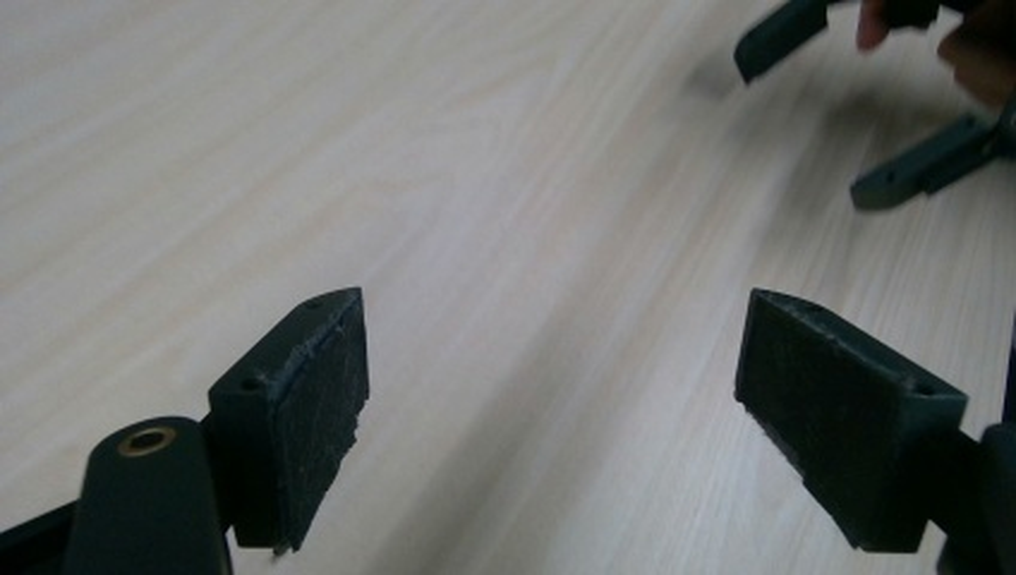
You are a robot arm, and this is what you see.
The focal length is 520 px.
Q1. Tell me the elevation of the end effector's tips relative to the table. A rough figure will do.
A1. 7 cm

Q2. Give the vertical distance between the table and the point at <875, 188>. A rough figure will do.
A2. 5 cm

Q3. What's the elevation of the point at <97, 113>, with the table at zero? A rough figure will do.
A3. 0 cm

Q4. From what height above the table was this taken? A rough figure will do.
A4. 17 cm

